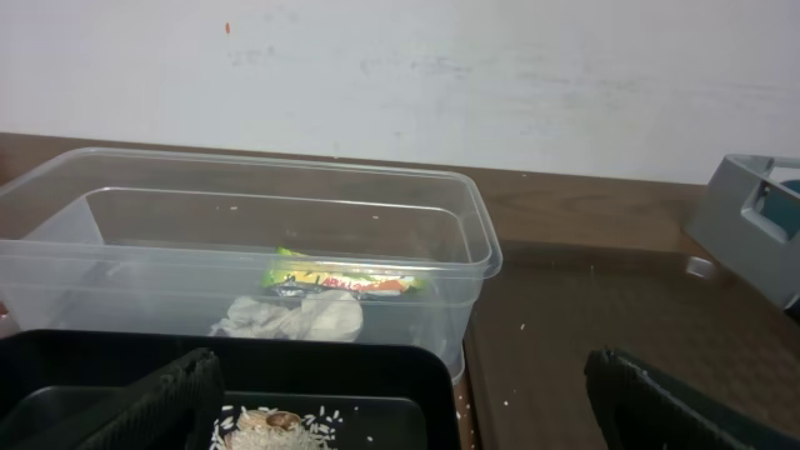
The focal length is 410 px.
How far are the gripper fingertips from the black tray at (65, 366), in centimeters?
26.8

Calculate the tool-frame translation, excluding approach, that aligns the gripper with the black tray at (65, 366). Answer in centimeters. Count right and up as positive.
(-21.1, -11.8)

